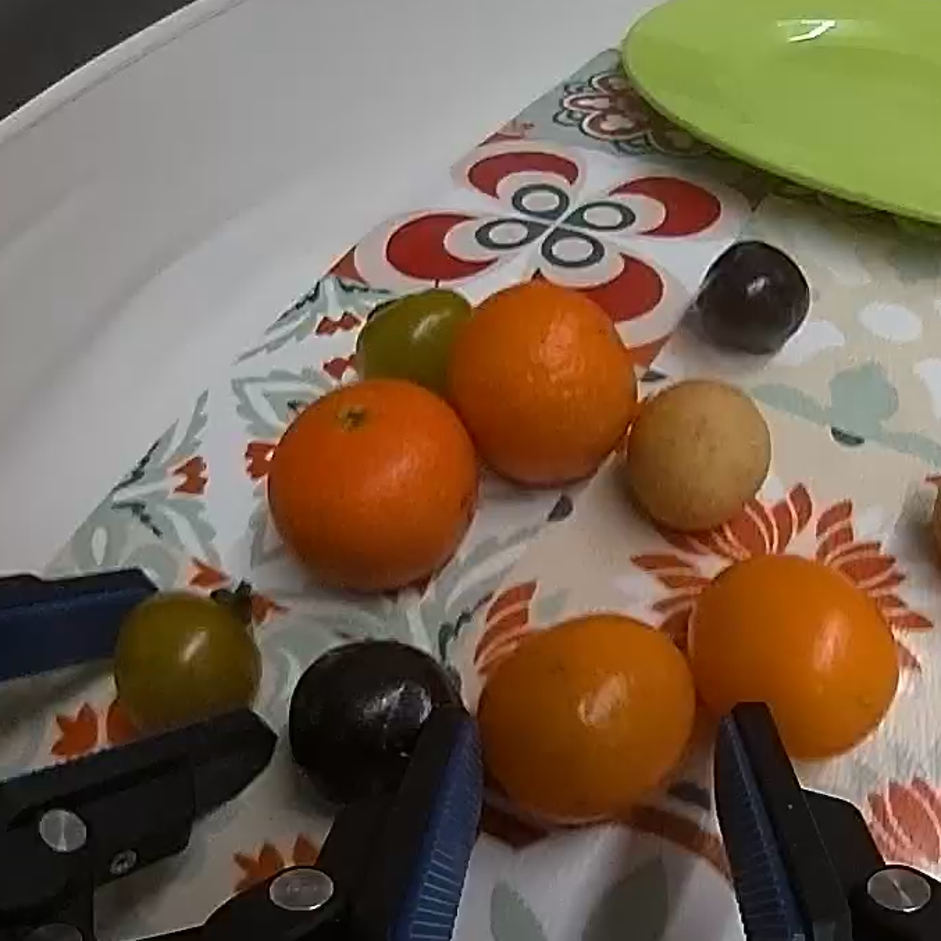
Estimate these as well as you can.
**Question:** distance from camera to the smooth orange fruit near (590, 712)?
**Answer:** 4.7 inches

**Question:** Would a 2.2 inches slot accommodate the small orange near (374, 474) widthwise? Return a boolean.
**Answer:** true

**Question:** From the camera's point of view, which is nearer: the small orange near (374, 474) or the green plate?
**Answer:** the small orange

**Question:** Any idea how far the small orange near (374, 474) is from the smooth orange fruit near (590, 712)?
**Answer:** 2.2 inches

